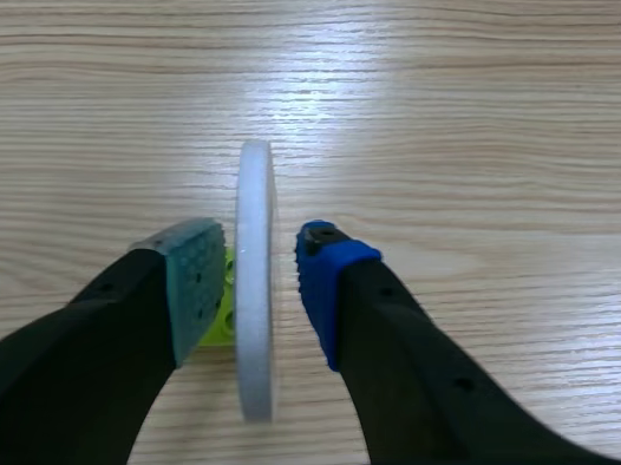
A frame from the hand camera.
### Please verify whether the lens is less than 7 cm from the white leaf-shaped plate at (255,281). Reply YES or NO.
NO.

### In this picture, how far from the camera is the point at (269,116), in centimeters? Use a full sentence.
From where the picture was taken, the point at (269,116) is about 19.6 cm away.

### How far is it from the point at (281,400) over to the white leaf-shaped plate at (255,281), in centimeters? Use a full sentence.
The 3D distance between the point at (281,400) and the white leaf-shaped plate at (255,281) comes to 9.2 cm.

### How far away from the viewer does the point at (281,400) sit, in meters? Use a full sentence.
The distance from the camera to the point at (281,400) is 0.175 m.

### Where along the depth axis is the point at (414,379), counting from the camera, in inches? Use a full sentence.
The camera sees the point at (414,379) at a depth of 2.6 in.

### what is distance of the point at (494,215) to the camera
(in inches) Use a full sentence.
The distance between the lens and the point at (494,215) is 7.8 in.

